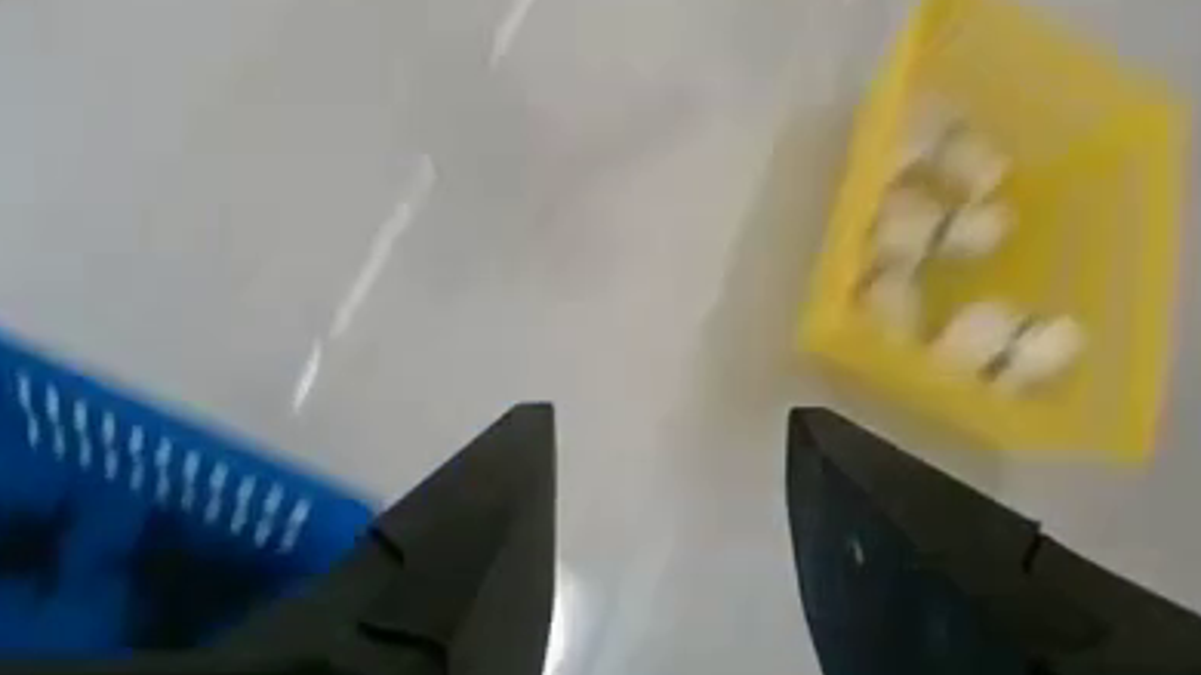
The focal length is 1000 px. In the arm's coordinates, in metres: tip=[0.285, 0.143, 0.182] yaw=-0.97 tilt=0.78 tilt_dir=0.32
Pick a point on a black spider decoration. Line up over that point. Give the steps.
Black spider decoration: at (16, 544)
Where the gripper would land: (438, 598)
Offset right in the image ≈ -0.109 m
Offset up in the image ≈ 0.009 m
Image right, in the arm's axes = (cos(yaw), sin(yaw)) = (cos(-0.97), sin(-0.97)) = (0.565, -0.825)
Image up, in the arm's axes = (-sin(yaw), cos(yaw)) = (0.825, 0.565)
Move = offset right × image right + offset up × image up = -0.109 × (0.565, -0.825) + 0.009 × (0.825, 0.565) = (-0.054, 0.095) m
Goal = tip + move = (0.285, 0.143) + (-0.054, 0.095) = (0.231, 0.238) m
Length of the move = √((-0.054)² + 0.095²) = 0.109 m
Lined up before the move (within 0.02 m)? 0.109 ≥ 0.02, so no
